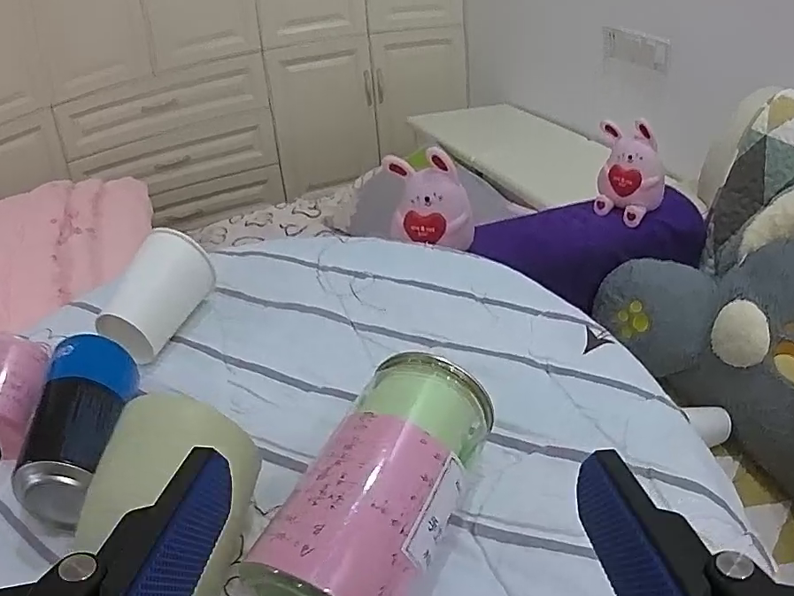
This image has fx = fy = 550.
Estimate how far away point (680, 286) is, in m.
0.709
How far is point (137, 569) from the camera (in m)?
0.073
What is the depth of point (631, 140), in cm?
77.2
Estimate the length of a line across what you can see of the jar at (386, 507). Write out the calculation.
True size ≈ 6.1 cm
Edge pixels: (317, 457), (437, 543)
Size in the image = √((437 - 317)² + (543 - 457)²) = 148 px
